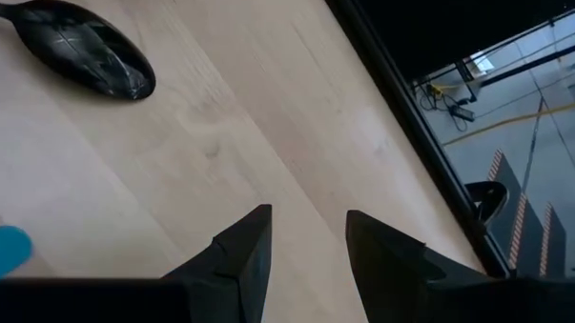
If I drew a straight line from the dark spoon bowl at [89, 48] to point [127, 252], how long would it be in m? 0.105
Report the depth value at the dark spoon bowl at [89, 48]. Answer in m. 0.153
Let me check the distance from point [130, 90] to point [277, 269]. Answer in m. 0.140
